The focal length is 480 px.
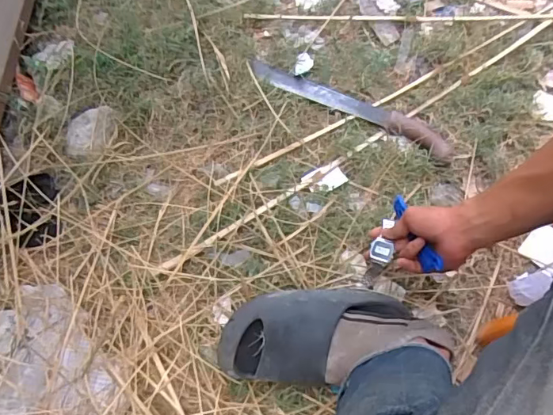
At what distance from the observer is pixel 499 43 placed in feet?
2.914

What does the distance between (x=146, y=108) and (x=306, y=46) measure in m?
0.326

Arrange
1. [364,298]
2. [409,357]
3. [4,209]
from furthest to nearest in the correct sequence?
[4,209] > [364,298] > [409,357]

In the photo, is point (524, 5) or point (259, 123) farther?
point (524, 5)

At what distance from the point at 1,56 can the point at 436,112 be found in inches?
29.76

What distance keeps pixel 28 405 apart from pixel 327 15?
83.7 cm

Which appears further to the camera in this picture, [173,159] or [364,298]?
[173,159]

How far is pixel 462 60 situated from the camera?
34.51 inches

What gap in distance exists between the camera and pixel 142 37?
0.900 metres

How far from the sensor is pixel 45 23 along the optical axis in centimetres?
95.5

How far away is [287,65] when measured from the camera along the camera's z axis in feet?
2.967

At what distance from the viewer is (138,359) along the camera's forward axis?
2.142 ft

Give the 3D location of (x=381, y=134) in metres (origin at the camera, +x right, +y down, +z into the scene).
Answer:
(0.183, -0.127, 0.832)

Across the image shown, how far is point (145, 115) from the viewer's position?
83.6 centimetres

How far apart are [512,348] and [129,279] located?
558 millimetres

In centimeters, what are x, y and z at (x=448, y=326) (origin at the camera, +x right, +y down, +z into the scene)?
(25.7, 17.8, 71.2)

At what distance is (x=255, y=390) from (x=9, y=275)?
0.409m

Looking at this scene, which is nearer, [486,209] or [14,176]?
[486,209]

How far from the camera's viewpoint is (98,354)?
2.198 ft

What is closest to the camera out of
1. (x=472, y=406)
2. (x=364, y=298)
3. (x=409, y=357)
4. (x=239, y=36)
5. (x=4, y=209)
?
(x=472, y=406)

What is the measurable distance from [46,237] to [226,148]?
1.041 ft

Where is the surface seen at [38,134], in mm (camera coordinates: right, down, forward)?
(-404, -124, 822)

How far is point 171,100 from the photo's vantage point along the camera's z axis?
850mm
